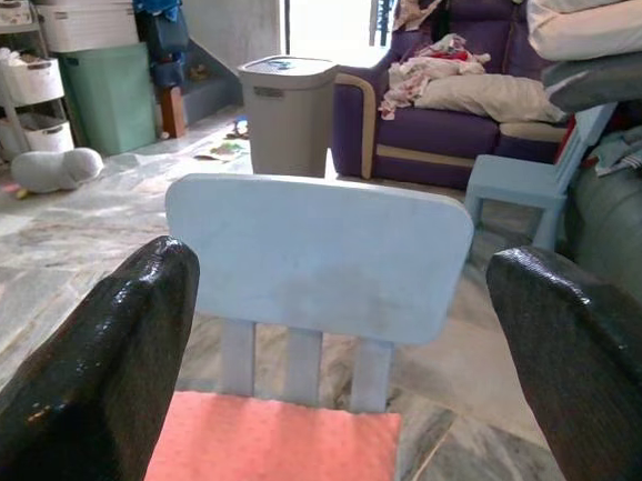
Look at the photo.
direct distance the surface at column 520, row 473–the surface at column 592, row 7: 91cm
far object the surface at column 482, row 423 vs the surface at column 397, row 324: The surface at column 482, row 423
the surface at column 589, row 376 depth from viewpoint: 7cm
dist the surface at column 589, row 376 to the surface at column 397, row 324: 50cm
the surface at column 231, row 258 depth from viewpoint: 58cm
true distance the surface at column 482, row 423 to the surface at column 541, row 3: 87cm
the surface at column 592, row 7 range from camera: 83cm
